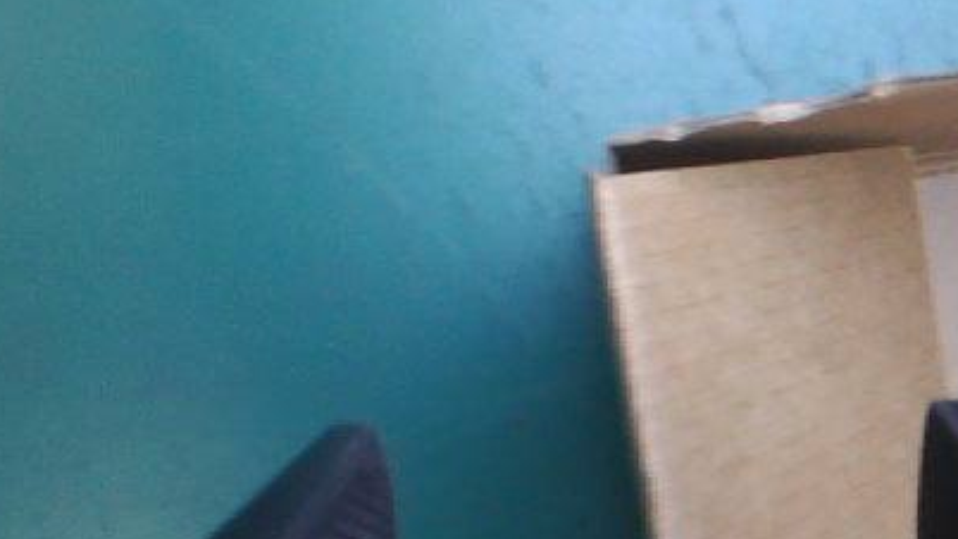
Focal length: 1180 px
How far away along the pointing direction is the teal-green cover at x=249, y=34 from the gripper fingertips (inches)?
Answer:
7.0 inches
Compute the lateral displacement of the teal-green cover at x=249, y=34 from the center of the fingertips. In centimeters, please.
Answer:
Left by 9.5 centimeters
